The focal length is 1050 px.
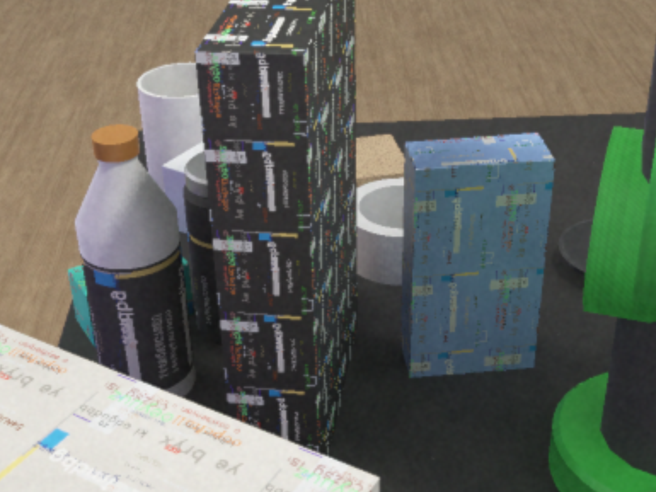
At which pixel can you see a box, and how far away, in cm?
[285, 188], 56.7 cm

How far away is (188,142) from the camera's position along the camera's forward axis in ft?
3.297

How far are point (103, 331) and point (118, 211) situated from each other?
0.318 feet

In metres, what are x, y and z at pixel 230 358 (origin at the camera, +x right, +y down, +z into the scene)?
(-0.059, 0.068, 0.635)

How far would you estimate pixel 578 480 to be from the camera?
2.141 ft

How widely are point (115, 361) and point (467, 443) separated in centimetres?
25.3

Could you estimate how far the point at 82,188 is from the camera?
2791 millimetres

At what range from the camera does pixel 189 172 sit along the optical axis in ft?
2.482

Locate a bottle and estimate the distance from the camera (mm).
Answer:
(135, 268), 697 mm

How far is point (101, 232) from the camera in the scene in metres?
0.687

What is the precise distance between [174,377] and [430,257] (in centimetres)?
20.2

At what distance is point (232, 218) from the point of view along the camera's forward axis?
0.582 metres

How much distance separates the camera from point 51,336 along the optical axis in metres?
2.227

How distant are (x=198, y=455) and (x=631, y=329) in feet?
1.281

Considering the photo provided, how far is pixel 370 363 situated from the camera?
0.802 m

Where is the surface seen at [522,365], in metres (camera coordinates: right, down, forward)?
(0.145, 0.089, 0.790)
